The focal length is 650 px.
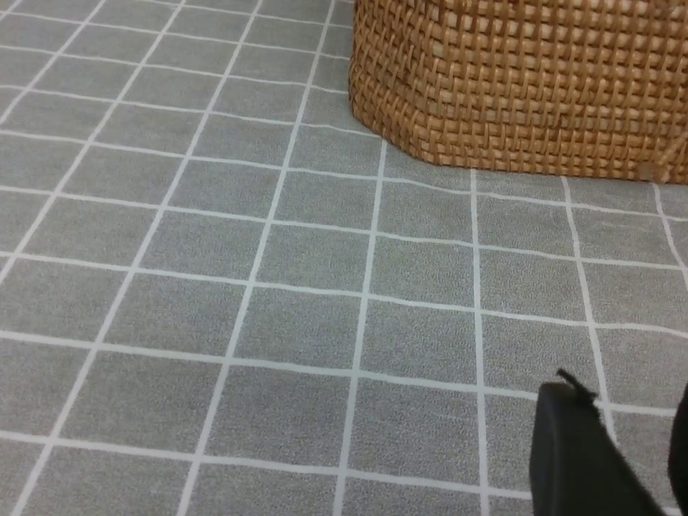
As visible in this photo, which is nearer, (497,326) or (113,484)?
(113,484)

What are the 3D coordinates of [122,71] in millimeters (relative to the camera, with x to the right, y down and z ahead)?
(-124, -105, 373)

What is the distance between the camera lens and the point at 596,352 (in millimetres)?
256

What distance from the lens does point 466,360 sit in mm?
250

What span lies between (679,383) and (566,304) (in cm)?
5.3

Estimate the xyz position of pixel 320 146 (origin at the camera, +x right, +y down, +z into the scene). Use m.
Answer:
(-0.012, -0.058, 0.337)

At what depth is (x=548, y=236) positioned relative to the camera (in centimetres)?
30.1

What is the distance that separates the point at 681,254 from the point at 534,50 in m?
0.12

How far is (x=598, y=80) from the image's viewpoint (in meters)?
0.29

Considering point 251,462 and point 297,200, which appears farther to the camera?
point 297,200

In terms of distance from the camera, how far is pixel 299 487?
0.696 ft

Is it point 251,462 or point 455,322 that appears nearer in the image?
point 251,462

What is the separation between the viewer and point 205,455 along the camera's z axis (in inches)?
8.60

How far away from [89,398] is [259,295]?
7.3 centimetres

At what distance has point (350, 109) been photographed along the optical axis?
361 millimetres

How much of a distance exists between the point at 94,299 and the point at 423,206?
0.15 m

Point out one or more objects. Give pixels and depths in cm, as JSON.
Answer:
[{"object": "basket wall", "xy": [561, 85], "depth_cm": 29.6}]

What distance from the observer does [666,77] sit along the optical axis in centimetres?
29.0
